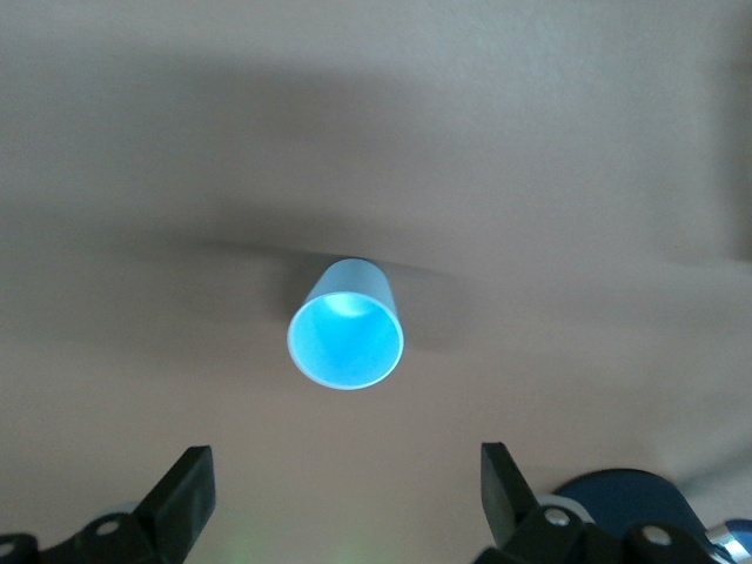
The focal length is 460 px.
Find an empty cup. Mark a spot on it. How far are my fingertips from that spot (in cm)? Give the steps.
Where the fingertips would meet: pixel (349, 449), depth: about 16.4 cm
Empty cup: pixel (344, 327), depth: about 37.8 cm
Ahead = object depth - fingertip depth = 37.8 - 16.4 = 21.4 cm
Right of the fingertips: about -1.7 cm
Down from the fingertips: about -2.4 cm
Total distance = sqrt(ahead^2 + right^2 + down^2) = sqrt(21.4^2 + (-1.7)^2 + (-2.4)^2) = 21.6 cm
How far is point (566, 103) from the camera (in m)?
0.308
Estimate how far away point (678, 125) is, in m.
0.310
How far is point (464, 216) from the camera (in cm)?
34.5
